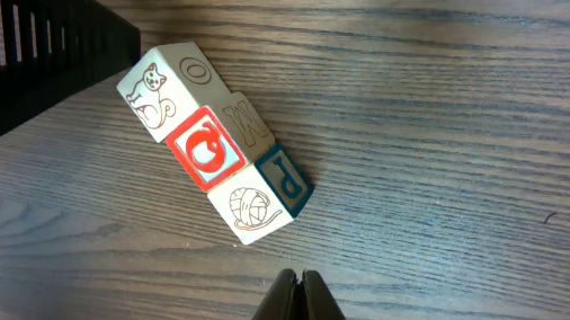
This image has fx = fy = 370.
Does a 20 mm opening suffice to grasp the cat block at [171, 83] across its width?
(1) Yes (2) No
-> 2
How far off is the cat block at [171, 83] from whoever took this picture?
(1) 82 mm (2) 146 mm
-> 2
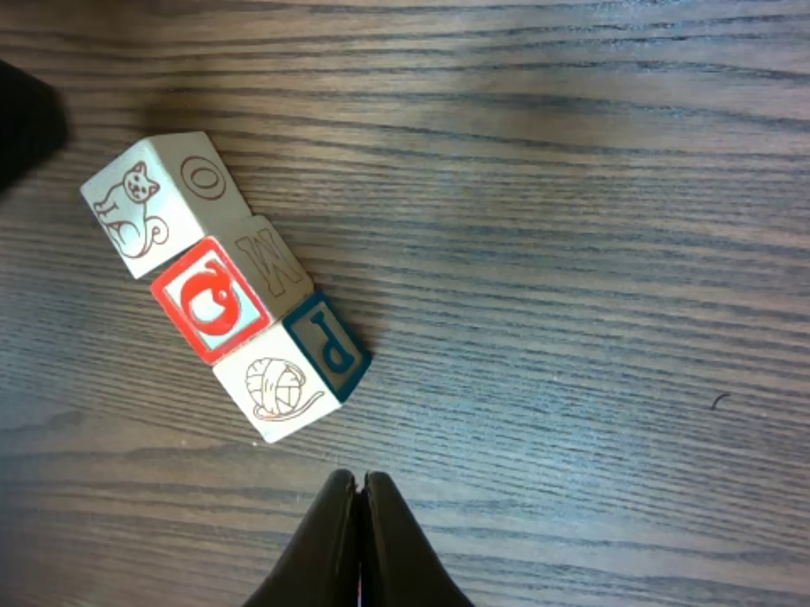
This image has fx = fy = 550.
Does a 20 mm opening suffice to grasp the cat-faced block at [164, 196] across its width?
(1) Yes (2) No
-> 2
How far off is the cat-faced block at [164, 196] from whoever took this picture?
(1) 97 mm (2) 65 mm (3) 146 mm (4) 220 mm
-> 3
